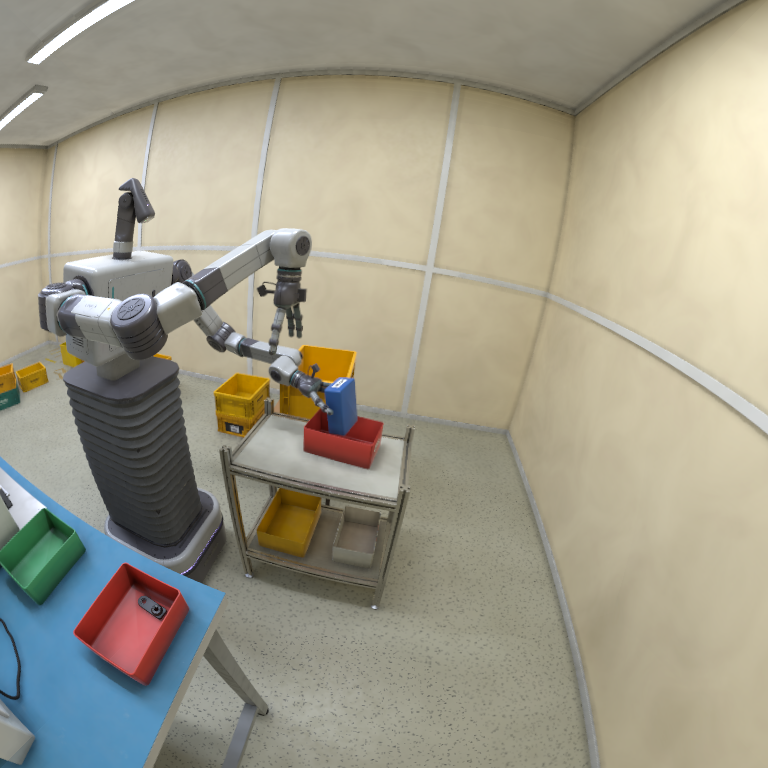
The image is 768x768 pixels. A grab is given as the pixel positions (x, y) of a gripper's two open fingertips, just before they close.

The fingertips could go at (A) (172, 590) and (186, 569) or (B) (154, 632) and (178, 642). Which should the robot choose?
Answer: B

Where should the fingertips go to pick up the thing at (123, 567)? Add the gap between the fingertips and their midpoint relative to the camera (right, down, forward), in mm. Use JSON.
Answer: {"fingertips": [[154, 600], [169, 579]], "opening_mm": 48, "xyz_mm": [-345, 320, 377]}

